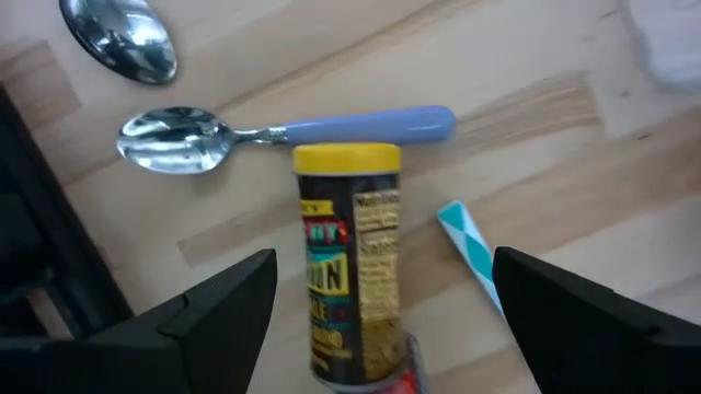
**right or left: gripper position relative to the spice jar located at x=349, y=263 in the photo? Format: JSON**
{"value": "right"}

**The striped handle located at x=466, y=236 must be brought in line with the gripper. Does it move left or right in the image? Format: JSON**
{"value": "left"}

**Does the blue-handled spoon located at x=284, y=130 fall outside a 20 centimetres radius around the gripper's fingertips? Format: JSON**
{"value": false}

